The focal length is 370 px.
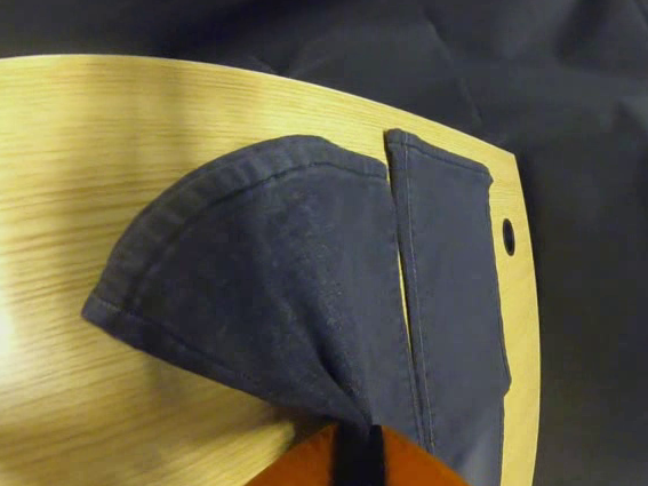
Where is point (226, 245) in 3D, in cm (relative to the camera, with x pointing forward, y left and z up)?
(15.8, 4.3, -0.1)

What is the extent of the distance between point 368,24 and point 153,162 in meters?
0.65

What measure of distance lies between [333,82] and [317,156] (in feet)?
1.98

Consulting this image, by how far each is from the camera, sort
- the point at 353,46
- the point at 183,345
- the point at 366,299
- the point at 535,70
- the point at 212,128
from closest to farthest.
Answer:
the point at 183,345, the point at 212,128, the point at 366,299, the point at 535,70, the point at 353,46

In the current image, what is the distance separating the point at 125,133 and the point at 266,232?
86mm

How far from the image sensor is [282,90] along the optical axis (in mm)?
205

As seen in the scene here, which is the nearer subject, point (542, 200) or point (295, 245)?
point (295, 245)

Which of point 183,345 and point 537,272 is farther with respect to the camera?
point 537,272

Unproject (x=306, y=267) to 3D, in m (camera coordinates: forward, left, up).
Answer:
(0.186, 0.009, -0.014)

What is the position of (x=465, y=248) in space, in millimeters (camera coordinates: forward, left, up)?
(351, -143, -5)

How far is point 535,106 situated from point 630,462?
83.5 cm

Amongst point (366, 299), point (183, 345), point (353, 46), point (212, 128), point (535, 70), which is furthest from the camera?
point (353, 46)

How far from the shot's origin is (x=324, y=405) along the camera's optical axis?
0.16 metres

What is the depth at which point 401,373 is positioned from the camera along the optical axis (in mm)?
237

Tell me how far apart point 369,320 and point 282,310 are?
7.4 centimetres

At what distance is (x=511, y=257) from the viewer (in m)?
0.50

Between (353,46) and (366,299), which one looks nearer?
(366,299)

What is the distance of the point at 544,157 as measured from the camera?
0.58 meters

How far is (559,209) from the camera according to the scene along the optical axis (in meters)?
0.58

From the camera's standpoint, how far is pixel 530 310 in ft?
1.88

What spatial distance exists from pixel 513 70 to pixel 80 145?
0.70 m

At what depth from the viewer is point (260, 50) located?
2.261 ft

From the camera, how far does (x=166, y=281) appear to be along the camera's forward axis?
0.452 ft
